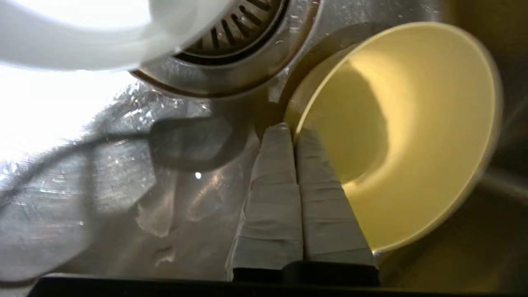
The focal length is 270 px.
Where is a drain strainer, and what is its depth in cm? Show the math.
Pixel: (219, 48)
Endpoints: (223, 18), (252, 51)
Size in pixels = √((252 − 223)² + (51 − 18)²) = 44 px
Real size ≈ 2.2 cm
Depth = focal length × real size ÷ size in pixels = 270 × 2.2 ÷ 44 = 13.5 cm
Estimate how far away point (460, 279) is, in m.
0.196
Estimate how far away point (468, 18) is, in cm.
16.3
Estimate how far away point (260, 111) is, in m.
0.171
